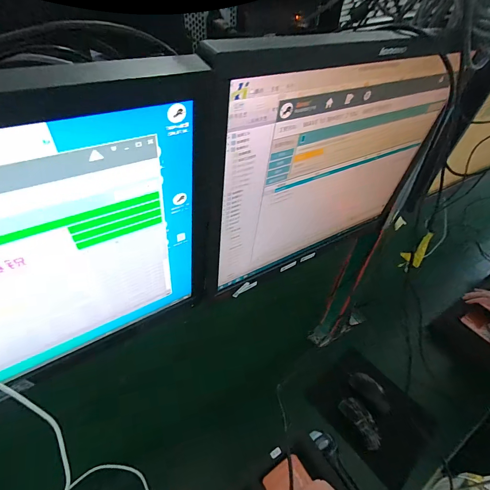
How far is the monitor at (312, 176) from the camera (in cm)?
38.0
